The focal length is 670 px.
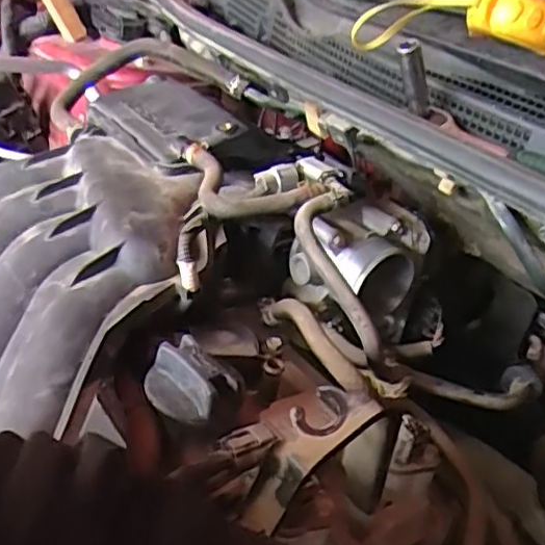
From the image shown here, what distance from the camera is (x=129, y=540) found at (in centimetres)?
23.5

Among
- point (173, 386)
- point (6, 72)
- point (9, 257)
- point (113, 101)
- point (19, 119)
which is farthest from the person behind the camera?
point (19, 119)

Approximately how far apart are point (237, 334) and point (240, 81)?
0.840 feet

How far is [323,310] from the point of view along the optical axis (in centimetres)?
51.3

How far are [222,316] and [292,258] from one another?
69 millimetres

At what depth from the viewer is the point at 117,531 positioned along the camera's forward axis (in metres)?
0.235

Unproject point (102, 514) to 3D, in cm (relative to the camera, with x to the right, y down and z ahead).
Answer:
(-6.0, 8.5, 23.8)

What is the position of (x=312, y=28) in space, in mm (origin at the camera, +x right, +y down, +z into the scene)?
(35, -211, 578)

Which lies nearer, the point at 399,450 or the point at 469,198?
the point at 399,450

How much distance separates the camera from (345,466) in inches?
15.65

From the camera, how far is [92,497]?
0.792 ft

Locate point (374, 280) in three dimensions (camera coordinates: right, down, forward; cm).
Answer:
(7.4, 0.6, 48.4)

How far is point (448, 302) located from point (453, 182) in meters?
0.249

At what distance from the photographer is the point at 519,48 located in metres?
0.430

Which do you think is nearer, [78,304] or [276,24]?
[78,304]

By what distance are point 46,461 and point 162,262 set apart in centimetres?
20.2

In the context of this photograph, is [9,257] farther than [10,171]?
No

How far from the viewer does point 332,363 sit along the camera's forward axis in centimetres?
43.1

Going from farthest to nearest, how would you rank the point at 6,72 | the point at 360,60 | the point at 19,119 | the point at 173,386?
the point at 19,119, the point at 6,72, the point at 360,60, the point at 173,386

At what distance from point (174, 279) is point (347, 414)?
0.160m

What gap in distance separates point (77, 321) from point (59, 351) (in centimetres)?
2.2

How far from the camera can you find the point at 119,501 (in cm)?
24.0

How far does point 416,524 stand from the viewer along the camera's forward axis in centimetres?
44.5
